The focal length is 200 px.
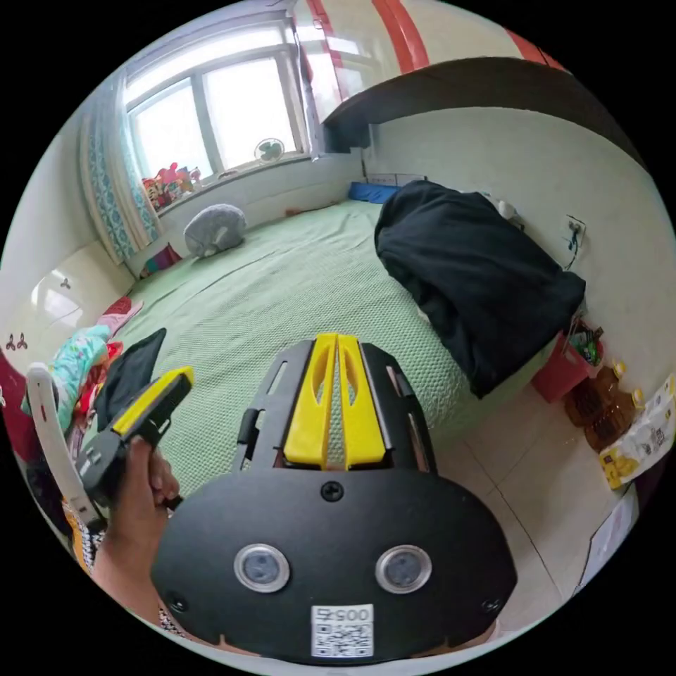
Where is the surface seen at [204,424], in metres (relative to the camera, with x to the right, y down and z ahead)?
(-0.216, 0.135, 0.251)

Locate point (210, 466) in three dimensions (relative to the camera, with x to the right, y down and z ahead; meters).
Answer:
(-0.185, 0.181, 0.208)

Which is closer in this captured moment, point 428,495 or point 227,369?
point 428,495

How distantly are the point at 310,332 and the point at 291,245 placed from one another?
544mm

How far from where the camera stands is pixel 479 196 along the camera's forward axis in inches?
9.84

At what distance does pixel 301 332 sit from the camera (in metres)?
0.35

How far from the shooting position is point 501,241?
19.0 cm

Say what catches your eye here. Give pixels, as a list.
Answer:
- red bin (560,372)
- folded black garment (130,372)

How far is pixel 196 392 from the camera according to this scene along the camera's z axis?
29.4cm

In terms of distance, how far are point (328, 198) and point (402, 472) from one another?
1751 millimetres

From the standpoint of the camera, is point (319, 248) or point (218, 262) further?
point (218, 262)

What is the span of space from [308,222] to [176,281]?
788mm

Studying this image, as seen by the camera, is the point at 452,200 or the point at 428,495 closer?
the point at 428,495

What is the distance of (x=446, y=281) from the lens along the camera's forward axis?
188 millimetres

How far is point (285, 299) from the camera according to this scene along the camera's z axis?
1.408 ft

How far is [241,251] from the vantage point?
84.6cm

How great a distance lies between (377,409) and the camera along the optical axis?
74 millimetres

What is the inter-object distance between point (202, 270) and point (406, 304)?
37.70 inches
